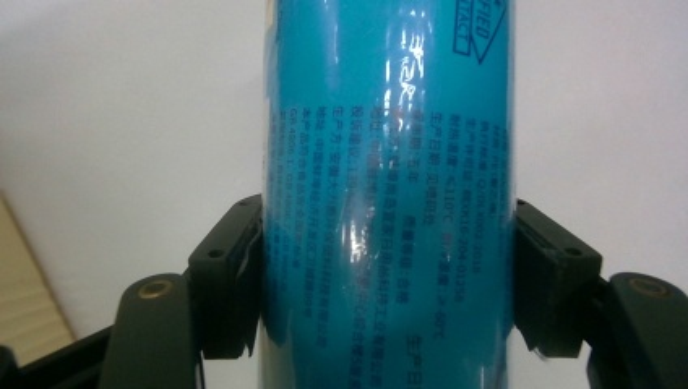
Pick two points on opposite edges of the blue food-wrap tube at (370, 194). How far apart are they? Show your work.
Actual size ≈ 5.1 cm
Edges: (265, 194), (511, 194)
Size in pixels = 511 - 265 = 246 px
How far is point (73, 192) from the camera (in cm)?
22.2
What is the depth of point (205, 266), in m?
0.07
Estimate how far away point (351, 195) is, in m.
0.06
